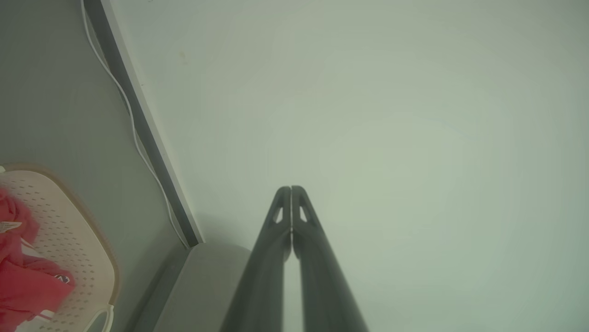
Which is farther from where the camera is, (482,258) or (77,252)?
(482,258)

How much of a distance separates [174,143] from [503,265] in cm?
135.6

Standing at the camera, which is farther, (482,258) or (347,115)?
(482,258)

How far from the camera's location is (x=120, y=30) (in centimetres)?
53.9

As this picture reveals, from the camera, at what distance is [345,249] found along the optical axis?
908 millimetres

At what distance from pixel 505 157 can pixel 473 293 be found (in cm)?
71.0

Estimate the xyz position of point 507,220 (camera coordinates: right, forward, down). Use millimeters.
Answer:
(770, 780, 166)

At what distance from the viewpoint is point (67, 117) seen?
1.530 ft

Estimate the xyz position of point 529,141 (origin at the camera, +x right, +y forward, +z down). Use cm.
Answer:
(70.8, 64.2, -10.1)

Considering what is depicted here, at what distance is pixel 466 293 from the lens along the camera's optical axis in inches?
39.53

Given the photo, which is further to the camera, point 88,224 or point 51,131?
point 51,131

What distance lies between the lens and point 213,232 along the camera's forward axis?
909 millimetres

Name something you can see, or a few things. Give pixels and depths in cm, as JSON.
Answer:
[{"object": "basket", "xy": [95, 258], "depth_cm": 38.9}]

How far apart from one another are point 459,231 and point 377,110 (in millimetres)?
585

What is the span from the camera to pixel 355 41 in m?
0.537

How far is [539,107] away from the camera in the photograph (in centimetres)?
59.1

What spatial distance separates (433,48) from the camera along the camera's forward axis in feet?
1.756

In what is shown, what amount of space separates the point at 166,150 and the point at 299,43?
0.522 metres
